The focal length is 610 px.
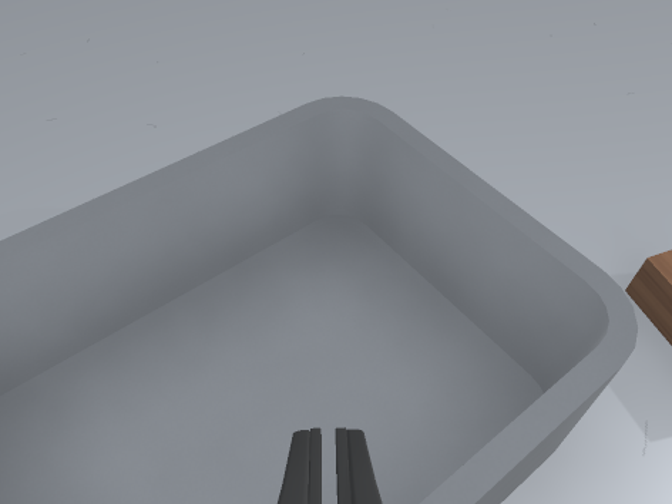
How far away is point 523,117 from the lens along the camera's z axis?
11.65 inches

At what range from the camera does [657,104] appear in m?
0.306

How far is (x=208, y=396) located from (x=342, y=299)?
0.057 m

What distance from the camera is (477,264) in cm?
19.7

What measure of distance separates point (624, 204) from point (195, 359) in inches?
7.38

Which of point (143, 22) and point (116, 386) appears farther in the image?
point (143, 22)

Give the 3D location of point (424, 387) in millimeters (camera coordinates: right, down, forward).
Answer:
(29, 44, 198)

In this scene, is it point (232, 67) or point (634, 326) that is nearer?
point (634, 326)

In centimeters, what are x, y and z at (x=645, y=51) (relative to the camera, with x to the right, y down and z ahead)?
(17.1, -11.1, 33.7)

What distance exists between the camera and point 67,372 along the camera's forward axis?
19.7 centimetres

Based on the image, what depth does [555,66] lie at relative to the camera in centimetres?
32.5

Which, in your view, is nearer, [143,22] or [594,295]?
[594,295]

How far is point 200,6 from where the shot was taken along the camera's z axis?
351 millimetres

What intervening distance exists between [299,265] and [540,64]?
0.188m

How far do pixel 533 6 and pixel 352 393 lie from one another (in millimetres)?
280

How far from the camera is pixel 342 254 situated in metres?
0.233

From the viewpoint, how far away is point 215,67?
313 millimetres
